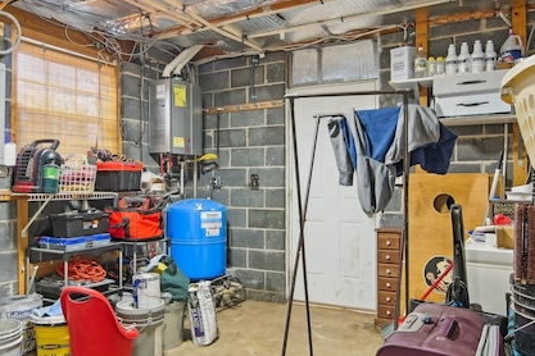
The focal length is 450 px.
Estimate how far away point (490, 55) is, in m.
3.49
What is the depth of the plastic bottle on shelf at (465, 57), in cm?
355.7
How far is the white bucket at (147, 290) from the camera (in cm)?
325.2
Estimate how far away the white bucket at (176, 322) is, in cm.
345.9
